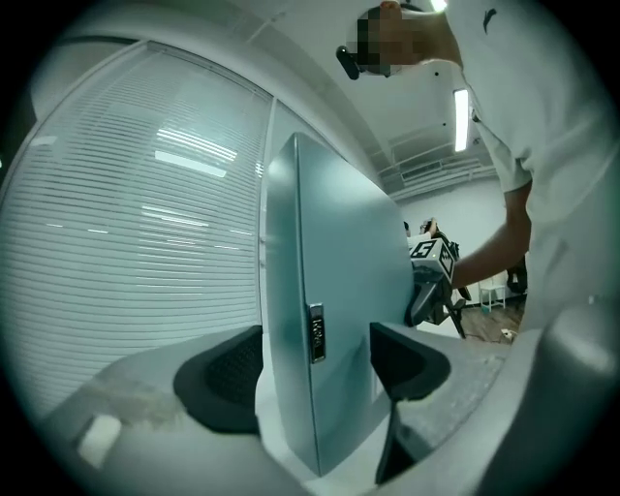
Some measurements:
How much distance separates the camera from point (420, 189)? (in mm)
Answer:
~2379 mm
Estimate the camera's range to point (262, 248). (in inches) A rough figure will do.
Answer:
~23 in
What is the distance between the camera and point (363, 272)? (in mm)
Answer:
~98 mm
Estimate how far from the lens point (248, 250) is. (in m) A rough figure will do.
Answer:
~0.54 m
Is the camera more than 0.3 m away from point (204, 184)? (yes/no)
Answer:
Yes
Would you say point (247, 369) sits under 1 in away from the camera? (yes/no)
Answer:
No
